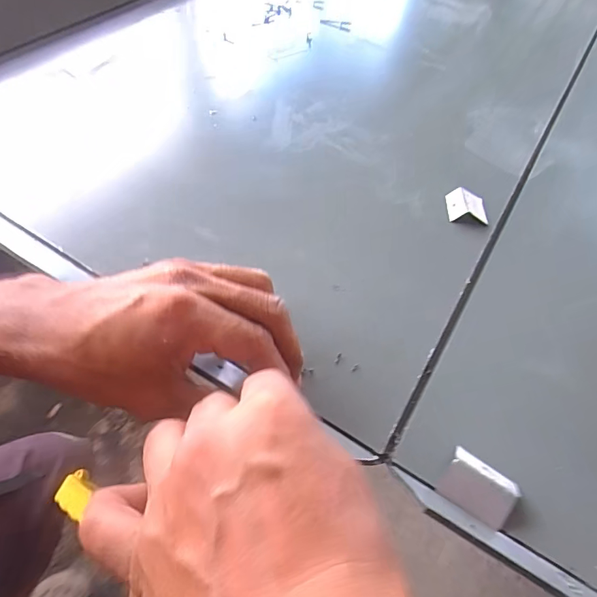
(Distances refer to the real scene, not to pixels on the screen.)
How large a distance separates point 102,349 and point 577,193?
37.4 cm

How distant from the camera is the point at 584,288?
29.8 centimetres

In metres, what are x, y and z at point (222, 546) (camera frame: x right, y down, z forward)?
(-0.021, 0.068, 0.117)

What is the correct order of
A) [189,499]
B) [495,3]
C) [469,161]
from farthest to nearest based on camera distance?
1. [495,3]
2. [469,161]
3. [189,499]

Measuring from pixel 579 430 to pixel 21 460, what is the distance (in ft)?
2.117

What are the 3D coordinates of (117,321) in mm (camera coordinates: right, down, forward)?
(-80, 10, 189)

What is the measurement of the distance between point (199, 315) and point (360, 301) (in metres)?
0.131

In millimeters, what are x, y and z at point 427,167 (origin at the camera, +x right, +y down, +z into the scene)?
(110, -112, 366)

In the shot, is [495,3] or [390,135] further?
[495,3]

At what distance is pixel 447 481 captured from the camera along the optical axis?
217 mm

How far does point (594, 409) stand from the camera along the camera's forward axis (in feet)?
0.867

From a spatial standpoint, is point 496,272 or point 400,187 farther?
point 400,187

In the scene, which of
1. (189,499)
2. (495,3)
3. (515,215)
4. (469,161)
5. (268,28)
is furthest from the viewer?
(495,3)

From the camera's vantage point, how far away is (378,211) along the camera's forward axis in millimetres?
335

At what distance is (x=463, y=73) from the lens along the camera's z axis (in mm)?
464

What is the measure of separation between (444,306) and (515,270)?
0.068 metres

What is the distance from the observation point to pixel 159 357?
0.624ft

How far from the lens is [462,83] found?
44.8 cm

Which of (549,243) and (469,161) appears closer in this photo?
(549,243)

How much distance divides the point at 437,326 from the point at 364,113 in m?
0.235

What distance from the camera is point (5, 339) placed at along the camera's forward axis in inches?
7.70

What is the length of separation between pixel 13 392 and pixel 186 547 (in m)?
1.174

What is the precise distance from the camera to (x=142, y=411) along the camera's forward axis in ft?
0.665
